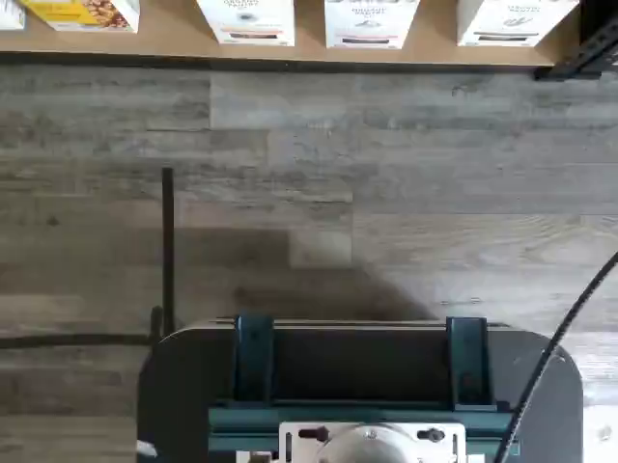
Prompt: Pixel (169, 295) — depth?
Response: about 1004 mm

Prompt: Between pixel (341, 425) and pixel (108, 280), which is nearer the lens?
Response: pixel (341, 425)

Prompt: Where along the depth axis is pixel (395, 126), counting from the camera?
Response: about 992 mm

